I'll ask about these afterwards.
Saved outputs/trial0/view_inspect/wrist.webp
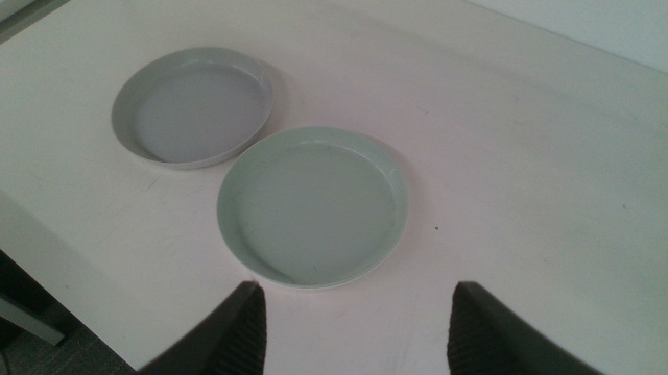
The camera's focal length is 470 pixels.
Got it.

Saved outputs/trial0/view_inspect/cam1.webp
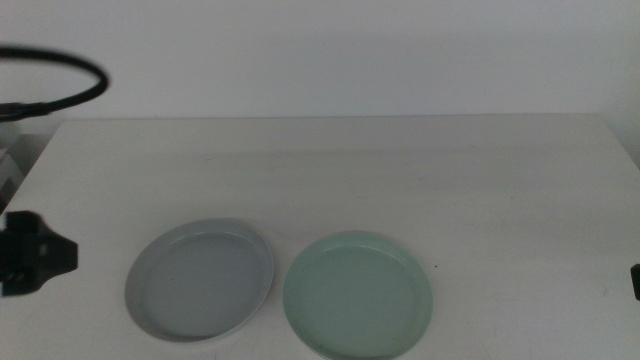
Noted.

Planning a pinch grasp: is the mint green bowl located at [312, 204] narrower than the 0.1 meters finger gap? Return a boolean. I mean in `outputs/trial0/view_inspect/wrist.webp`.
False
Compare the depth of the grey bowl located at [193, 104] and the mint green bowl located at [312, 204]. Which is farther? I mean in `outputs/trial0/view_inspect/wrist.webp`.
The grey bowl.
